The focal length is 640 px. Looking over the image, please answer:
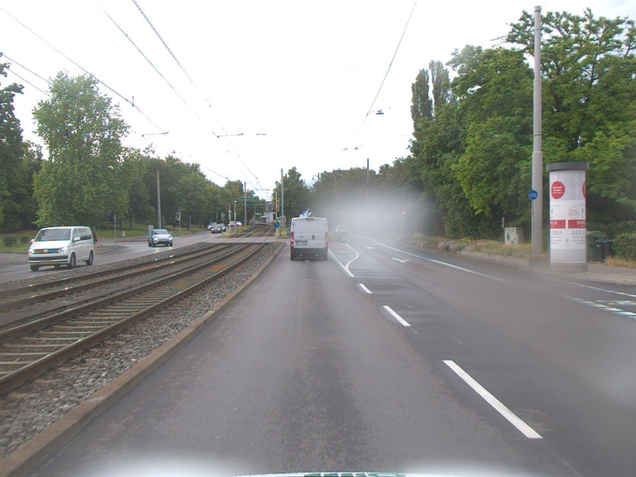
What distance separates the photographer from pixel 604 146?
115ft

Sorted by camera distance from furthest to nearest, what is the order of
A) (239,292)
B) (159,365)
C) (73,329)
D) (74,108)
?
(74,108) → (239,292) → (73,329) → (159,365)

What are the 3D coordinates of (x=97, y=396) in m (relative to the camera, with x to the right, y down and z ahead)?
(-2.05, 1.40, 5.99)

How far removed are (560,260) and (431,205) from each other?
37151mm

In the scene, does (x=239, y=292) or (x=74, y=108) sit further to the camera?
(x=74, y=108)

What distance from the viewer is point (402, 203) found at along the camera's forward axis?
64730 mm

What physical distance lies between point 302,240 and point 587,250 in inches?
561

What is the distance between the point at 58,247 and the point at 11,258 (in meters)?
15.6

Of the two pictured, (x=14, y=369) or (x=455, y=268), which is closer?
(x=14, y=369)

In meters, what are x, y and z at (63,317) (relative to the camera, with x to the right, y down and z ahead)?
(-4.82, 1.42, 12.20)

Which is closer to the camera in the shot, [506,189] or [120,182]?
[506,189]

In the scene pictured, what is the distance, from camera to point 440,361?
323 inches

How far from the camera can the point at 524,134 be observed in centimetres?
3983

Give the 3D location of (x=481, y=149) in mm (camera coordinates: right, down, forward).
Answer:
(9923, -5167, 38984)

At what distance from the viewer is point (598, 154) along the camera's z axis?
35.6 meters

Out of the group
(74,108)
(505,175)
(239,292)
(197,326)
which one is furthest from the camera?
(74,108)

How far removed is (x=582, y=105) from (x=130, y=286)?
30.3 m

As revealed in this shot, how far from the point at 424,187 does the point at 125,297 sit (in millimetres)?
53790

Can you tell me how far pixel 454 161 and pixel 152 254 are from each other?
24.4 meters

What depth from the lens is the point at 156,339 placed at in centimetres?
968

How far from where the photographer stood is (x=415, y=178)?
63886mm

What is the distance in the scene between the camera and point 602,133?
3795cm

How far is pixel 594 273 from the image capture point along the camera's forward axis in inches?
971
